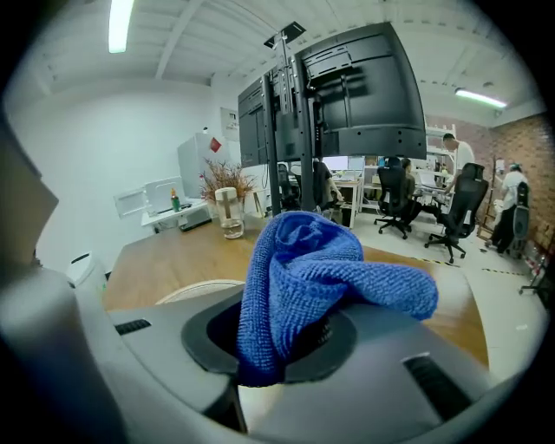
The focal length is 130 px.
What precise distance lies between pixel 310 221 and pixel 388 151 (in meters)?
0.516

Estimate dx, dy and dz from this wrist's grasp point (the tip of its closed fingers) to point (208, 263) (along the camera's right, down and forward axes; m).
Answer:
(-0.165, 0.054, 0.198)

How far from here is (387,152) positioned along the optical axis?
35.7 centimetres

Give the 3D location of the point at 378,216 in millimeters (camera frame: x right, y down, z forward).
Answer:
(2155, -103, 2348)

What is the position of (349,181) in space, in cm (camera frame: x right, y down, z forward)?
(116.3, -63.1, 188.6)

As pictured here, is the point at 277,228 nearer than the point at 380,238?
Yes

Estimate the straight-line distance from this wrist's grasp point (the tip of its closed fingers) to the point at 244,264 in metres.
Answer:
0.204

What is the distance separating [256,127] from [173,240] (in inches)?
34.65

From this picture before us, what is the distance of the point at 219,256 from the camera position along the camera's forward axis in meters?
0.333

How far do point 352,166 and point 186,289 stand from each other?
9.372 feet

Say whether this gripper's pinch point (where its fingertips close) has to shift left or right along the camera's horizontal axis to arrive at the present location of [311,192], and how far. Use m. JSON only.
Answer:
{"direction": "right", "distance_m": 0.165}

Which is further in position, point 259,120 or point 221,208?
point 259,120

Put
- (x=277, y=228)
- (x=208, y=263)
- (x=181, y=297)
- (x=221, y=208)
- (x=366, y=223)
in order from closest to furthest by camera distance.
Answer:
(x=277, y=228), (x=181, y=297), (x=208, y=263), (x=221, y=208), (x=366, y=223)

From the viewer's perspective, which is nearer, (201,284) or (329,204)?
(201,284)

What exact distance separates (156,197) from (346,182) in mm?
2335

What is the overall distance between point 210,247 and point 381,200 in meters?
2.330

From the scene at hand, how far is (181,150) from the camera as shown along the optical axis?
141.0cm

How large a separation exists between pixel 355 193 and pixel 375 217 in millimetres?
1084

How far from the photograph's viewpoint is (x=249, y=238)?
0.413m

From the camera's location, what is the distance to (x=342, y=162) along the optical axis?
89.22 inches

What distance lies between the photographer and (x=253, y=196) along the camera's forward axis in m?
2.273

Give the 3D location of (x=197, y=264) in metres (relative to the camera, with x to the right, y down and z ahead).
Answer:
(-0.204, 0.111, 0.302)

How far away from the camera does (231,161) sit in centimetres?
168.5

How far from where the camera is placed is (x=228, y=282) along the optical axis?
0.229 m

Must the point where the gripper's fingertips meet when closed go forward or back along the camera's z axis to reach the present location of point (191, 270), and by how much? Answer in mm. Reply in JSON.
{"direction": "forward", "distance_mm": 172}

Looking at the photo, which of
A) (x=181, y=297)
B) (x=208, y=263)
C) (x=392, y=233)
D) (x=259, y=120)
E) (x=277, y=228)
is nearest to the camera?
(x=277, y=228)

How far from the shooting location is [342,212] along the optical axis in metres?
2.203
